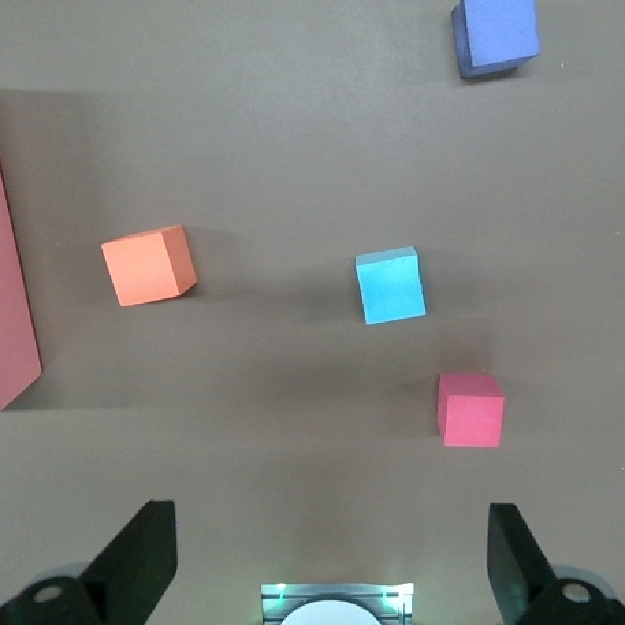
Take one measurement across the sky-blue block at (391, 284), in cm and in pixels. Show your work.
Real span ≈ 5.6 cm
Edge pixels: (362, 290), (420, 280)
Span in pixels = sqrt((420 - 362)^2 + (290 - 280)^2) = 59 px
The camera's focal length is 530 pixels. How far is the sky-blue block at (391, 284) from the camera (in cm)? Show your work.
Distance from the camera = focal length * real span / span in pixels = 530 * 5.6 / 59 = 50.3 cm
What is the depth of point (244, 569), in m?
0.675
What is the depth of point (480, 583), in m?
0.685
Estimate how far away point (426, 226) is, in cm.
55.2
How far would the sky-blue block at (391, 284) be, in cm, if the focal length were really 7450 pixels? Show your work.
Distance from the camera = focal length * real span / span in pixels = 7450 * 5.6 / 59 = 707.1 cm
